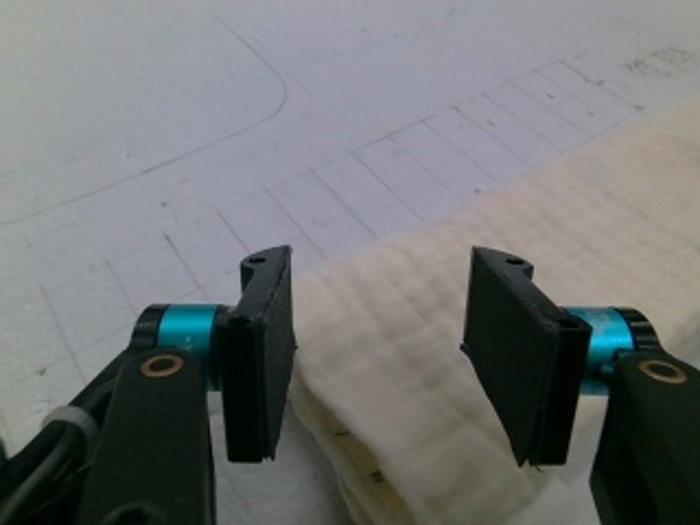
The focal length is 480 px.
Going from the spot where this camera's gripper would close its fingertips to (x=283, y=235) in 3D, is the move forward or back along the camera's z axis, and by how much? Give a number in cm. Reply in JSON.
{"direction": "forward", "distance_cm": 4.7}

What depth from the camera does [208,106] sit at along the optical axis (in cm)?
19.7

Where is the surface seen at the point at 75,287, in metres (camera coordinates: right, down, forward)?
(-0.083, 0.008, 0.140)

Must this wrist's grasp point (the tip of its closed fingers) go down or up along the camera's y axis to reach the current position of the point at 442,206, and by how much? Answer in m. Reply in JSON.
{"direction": "up", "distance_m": 0.028}

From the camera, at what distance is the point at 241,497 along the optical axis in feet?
0.370

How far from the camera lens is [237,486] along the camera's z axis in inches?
4.48

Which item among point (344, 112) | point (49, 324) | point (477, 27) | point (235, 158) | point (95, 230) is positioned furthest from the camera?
point (477, 27)

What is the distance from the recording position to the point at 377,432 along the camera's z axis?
0.095 meters

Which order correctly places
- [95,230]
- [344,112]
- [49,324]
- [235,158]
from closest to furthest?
1. [49,324]
2. [95,230]
3. [235,158]
4. [344,112]

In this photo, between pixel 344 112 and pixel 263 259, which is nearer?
pixel 263 259

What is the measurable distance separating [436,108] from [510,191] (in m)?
0.062

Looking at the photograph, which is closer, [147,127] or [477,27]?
[147,127]

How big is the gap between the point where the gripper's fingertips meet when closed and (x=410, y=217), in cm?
6.6

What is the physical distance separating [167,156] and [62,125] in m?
0.045

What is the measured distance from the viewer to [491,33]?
260 millimetres

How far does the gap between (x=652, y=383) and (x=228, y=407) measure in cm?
6.1

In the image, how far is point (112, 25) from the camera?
226 mm

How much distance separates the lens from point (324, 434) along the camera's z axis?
0.111m

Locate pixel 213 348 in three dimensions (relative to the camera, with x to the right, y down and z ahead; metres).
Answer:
(-0.022, 0.014, 0.076)

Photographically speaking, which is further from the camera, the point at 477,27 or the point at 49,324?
the point at 477,27

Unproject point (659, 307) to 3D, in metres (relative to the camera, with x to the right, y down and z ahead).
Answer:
(0.092, 0.013, 0.144)

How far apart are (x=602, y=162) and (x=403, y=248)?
99 mm

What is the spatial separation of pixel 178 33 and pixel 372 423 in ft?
0.701

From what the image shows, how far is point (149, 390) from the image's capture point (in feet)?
0.201

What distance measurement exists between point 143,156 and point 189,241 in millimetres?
46

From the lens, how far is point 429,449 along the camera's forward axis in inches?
3.72

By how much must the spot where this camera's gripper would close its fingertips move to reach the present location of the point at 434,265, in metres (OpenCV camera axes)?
(0.019, -0.007, 0.026)
